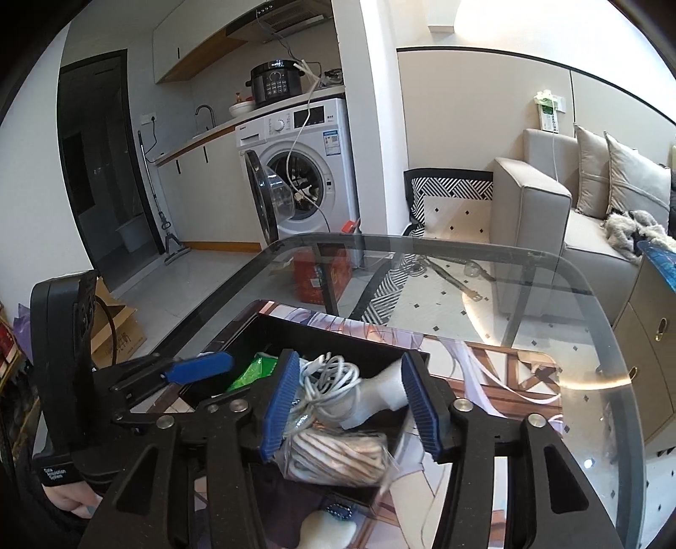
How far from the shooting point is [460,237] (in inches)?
59.53

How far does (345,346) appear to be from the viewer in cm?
21.6

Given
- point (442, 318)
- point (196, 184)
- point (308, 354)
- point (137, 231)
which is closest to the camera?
point (308, 354)

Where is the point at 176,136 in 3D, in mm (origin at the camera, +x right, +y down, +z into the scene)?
(-1591, -1433, 1652)

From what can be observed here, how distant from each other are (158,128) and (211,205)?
1.082 m

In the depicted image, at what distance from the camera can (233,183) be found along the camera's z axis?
1402 mm

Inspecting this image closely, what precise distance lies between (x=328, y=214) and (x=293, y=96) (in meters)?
0.682

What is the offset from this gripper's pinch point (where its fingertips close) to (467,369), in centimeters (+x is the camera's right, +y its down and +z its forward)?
(12.2, 4.5, 11.7)

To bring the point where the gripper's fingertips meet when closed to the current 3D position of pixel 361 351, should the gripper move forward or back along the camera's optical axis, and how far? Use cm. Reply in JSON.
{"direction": "forward", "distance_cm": 8.2}

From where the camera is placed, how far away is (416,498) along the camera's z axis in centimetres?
15.1

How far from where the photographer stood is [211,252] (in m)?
1.883

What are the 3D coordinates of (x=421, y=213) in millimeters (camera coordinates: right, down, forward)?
(447, -499, 1528)

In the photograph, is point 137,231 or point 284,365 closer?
point 284,365

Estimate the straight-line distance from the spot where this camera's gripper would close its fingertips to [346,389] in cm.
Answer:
3.8

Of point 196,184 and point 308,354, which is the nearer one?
point 308,354

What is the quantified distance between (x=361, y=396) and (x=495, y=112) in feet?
5.096

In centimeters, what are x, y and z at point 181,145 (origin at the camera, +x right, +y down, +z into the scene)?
(-123.5, -107.5, 136.9)

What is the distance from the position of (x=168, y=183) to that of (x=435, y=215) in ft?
6.927

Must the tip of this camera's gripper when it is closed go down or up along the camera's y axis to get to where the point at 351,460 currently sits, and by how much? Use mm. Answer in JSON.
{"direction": "down", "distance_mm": 46}

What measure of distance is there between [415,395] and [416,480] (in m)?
0.136

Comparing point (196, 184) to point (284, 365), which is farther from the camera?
point (196, 184)

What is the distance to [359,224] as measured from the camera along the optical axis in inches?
46.87

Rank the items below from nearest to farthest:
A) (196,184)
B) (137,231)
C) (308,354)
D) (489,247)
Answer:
(308,354), (489,247), (196,184), (137,231)

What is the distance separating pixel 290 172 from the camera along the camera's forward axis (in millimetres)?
1127

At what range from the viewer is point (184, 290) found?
4.703 ft

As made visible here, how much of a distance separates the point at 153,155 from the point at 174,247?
2.926ft

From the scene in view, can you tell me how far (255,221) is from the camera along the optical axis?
5.066ft
